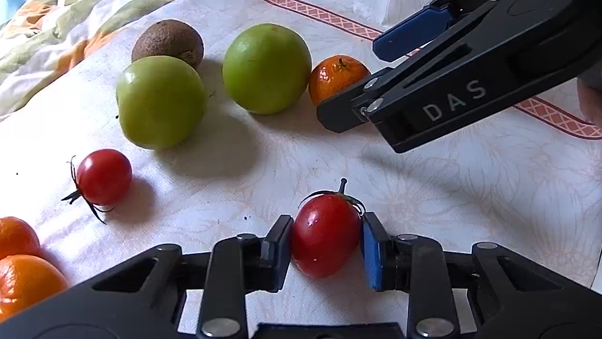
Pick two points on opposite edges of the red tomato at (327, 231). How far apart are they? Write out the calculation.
True span ≈ 3.0 cm
Edges: (305, 198), (347, 261)
Apparent span = √((347 - 305)² + (261 - 198)²) = 76 px
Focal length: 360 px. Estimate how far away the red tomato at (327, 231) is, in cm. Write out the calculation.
Distance = focal length × true span / apparent span = 360 × 3.0 / 76 = 14.2 cm
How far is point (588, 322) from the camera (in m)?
0.053
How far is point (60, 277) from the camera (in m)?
0.127
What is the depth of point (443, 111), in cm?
11.0
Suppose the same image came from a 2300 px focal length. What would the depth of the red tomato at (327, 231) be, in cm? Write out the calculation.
Distance = focal length × true span / apparent span = 2300 × 3.0 / 76 = 90.8 cm
